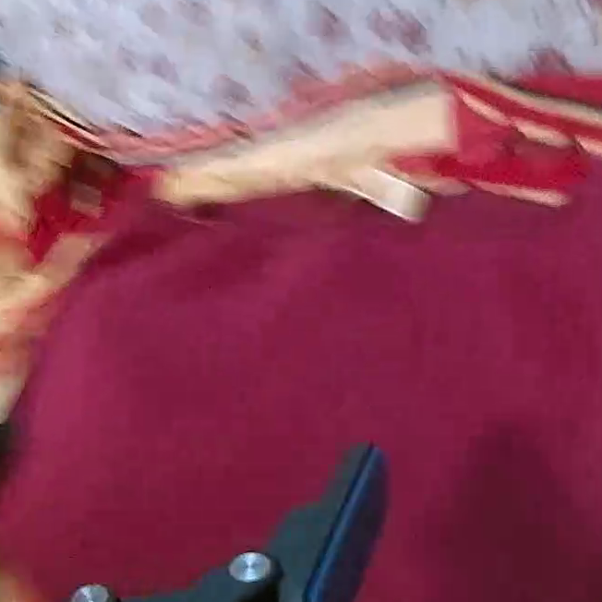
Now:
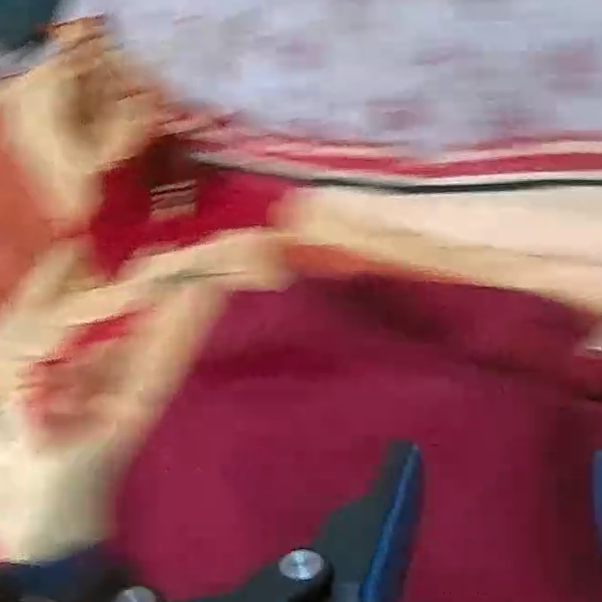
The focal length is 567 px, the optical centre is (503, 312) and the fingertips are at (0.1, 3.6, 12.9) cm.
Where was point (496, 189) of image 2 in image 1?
[294, 127]
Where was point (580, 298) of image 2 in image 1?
[349, 181]
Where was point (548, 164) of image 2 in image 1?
[328, 99]
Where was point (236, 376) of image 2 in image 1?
[114, 299]
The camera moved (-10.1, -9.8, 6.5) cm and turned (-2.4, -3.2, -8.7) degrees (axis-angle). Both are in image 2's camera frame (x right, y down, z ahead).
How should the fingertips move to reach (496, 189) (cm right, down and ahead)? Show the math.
Match in image 1: (294, 127)
Lens distortion: too large to triangulate
Depth ≈ 30.5 cm
Right of the camera = (x − centre x) × depth / focal length = (496 − 503) × 30.5 / 567 = -0.4 cm
Down from the camera = (y − centre y) × depth / focal length = (189 − 312) × 30.5 / 567 = -6.6 cm
From the fingertips = (right, down, depth) − fingertips = (-0.4, -6.6, 30.5) − (0.1, 3.6, 12.9) = (-0.5, -10.2, 17.6) cm
Between the fingers? no
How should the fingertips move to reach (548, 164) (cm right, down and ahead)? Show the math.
Match in image 1: (328, 99)
Lens distortion: too large to triangulate
Depth ≈ 29.4 cm
Right of the camera = (x − centre x) × depth / focal length = (548 − 503) × 29.4 / 567 = 2.3 cm
Down from the camera = (y − centre y) × depth / focal length = (164 − 312) × 29.4 / 567 = -7.7 cm
From the fingertips = (right, down, depth) − fingertips = (2.3, -7.7, 29.4) − (0.1, 3.6, 12.9) = (2.2, -11.3, 16.5) cm
Between the fingers? no
